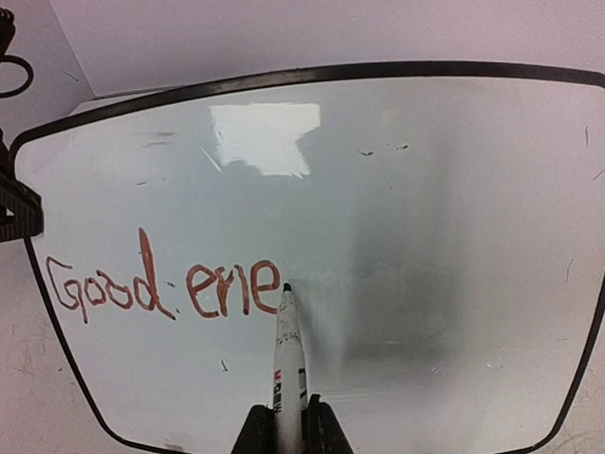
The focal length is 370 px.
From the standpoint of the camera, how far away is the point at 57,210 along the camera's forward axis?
151mm

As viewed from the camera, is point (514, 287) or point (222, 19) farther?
point (222, 19)

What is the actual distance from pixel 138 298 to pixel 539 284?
18.5cm

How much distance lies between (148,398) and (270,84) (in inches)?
7.02

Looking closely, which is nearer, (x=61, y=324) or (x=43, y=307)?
(x=61, y=324)

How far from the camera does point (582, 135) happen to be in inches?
4.50

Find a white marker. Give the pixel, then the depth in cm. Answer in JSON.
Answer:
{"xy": [288, 347], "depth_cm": 11.2}

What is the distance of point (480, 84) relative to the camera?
11.5 centimetres

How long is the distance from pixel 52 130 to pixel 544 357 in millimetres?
261

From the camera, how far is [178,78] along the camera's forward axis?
69.0 centimetres

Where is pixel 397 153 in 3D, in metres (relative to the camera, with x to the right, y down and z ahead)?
(0.034, -0.026, 0.128)

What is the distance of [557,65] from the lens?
43.7 centimetres

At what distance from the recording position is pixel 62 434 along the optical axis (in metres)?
0.231

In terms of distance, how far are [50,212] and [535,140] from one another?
0.721 feet

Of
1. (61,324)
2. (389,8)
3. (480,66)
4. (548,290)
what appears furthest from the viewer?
(389,8)

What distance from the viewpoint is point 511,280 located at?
136 millimetres

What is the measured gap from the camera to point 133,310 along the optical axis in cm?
16.3

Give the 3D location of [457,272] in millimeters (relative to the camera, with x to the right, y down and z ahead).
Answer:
(63, 18, 138)

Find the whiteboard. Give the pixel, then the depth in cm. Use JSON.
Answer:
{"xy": [434, 248], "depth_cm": 13.6}
